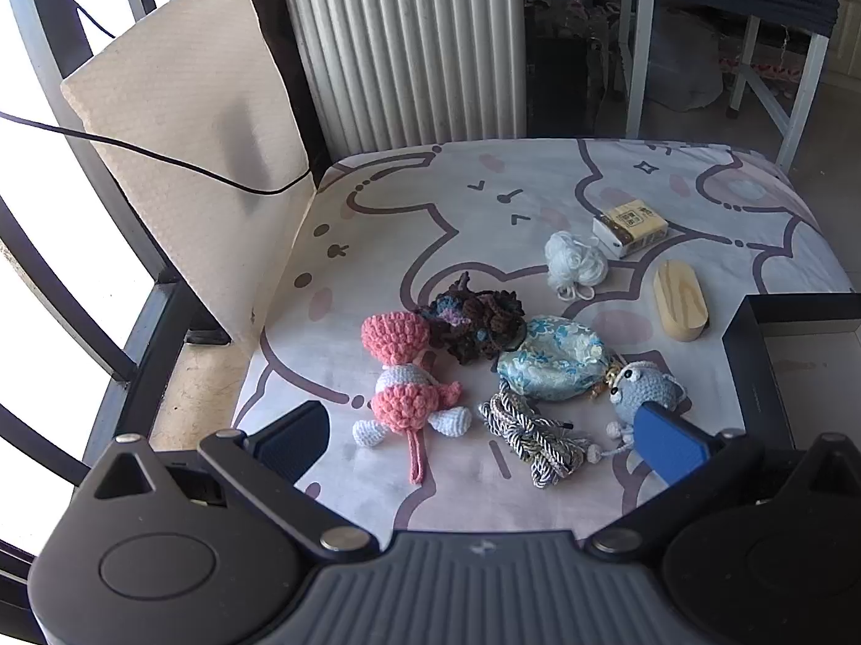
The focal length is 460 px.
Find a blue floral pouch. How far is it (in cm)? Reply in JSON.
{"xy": [562, 358], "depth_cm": 39.8}
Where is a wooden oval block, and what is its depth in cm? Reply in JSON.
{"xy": [683, 308], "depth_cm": 42.7}
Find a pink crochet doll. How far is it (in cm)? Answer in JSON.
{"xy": [408, 400], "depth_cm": 36.4}
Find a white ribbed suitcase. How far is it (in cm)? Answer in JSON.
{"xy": [405, 5], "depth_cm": 54.5}
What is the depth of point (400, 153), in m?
0.671
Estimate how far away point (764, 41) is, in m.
1.011
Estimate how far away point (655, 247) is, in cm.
51.4
